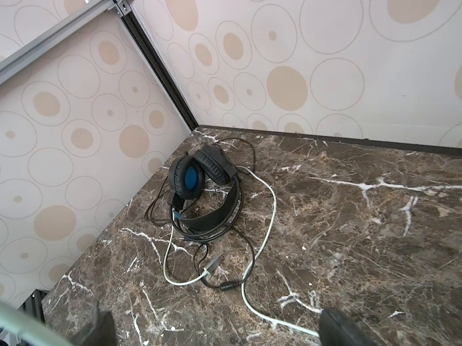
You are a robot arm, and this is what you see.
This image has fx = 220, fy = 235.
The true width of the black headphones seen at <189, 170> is seventeen centimetres.
